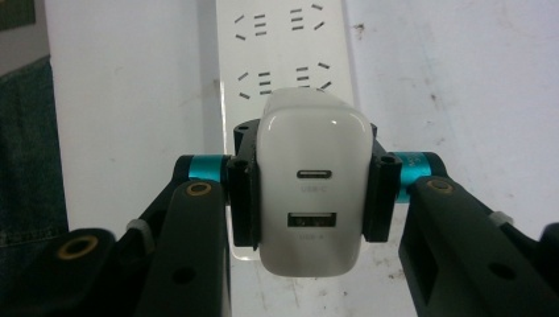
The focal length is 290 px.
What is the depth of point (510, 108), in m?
0.197
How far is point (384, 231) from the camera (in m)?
0.087
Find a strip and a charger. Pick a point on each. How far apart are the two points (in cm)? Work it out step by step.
Strip: pixel (280, 45), depth ≈ 19.2 cm
Charger: pixel (310, 192), depth ≈ 8.4 cm
Gap across the image ≈ 8.6 cm
Depth gap = 19.2 − 8.4 = 10.8 cm
Distance = √(gap across the image² + depth gap²) = √(8.6² + 10.8²) = 13.8 cm
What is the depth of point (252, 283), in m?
0.203
